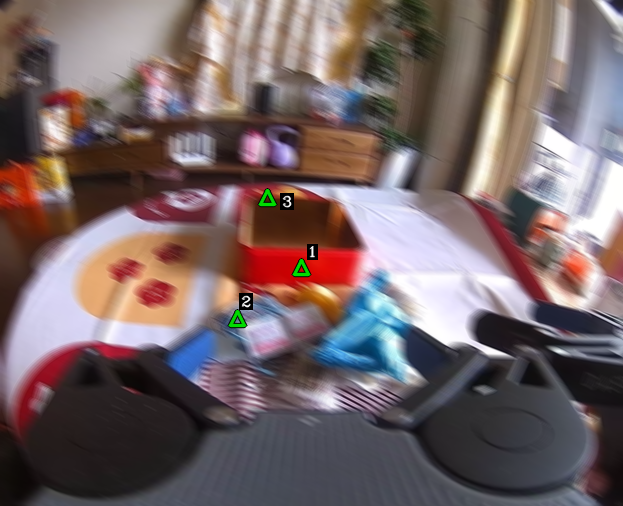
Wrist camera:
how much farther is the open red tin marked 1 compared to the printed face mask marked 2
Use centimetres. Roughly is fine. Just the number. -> 7
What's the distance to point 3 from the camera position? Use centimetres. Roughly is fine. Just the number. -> 54
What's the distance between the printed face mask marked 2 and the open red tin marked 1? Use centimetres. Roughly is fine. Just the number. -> 12
